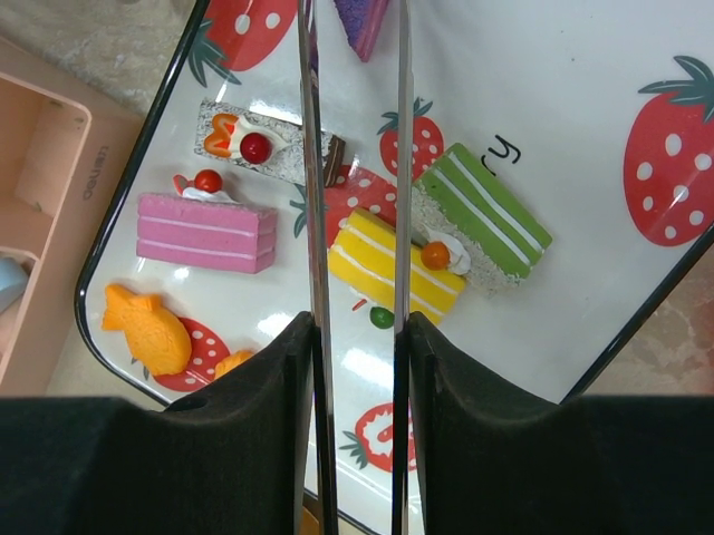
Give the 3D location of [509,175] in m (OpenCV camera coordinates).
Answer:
(0.073, -0.049, 0.219)

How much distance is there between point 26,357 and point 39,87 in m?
0.155

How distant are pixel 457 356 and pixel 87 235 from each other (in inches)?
8.99

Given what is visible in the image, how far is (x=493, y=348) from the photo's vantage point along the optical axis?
0.786ft

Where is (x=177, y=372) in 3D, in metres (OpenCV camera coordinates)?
(-0.110, 0.059, 0.256)

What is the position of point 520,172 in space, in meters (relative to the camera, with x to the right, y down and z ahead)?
(0.078, -0.051, 0.218)

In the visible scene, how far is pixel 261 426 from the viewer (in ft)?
0.214

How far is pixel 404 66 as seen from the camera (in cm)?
21.5

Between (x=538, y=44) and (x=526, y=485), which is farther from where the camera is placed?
(x=538, y=44)

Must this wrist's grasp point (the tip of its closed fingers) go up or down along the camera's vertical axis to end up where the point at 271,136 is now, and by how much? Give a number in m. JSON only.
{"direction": "up", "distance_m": 0.077}

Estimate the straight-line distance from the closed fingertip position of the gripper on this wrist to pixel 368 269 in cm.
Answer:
6.5

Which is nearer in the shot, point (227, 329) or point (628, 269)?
point (628, 269)

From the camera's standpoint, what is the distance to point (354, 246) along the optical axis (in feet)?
0.692

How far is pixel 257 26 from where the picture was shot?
0.720 feet

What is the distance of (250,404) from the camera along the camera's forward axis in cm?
7.2

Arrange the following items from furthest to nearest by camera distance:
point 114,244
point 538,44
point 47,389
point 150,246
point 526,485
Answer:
point 47,389 → point 114,244 → point 150,246 → point 538,44 → point 526,485

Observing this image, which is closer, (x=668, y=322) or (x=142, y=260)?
(x=668, y=322)

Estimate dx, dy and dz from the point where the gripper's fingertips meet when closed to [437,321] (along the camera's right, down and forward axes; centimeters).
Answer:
(3.7, 0.8, 6.4)

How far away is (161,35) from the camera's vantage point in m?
0.230

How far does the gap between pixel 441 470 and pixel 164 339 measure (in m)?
0.212

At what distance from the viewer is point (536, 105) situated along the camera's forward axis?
0.689 feet

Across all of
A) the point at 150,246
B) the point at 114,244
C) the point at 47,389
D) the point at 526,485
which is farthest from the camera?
the point at 47,389

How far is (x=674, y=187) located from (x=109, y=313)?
12.12 inches

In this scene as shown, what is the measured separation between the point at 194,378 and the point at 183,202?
0.112 meters

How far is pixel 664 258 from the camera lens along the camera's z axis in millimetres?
214

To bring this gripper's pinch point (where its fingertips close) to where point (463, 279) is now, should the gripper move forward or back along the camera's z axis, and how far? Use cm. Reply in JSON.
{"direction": "forward", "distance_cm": 6.0}
